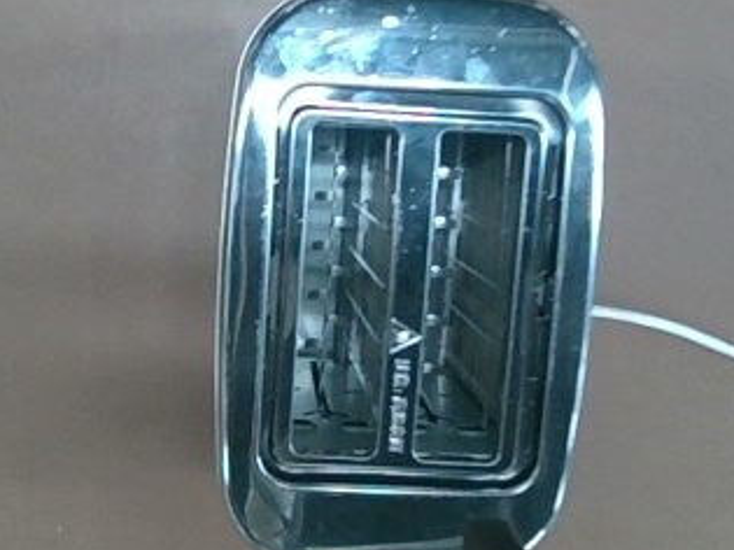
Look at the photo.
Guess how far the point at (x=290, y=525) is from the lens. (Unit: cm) Approx. 39 cm.
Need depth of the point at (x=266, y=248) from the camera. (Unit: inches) Approx. 14 in.
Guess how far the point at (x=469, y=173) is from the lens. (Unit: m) Approx. 0.42 m.
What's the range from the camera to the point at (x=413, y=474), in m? Approx. 0.40 m.
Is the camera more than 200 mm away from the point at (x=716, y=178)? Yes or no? Yes.
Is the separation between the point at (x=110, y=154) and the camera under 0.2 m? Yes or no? No.
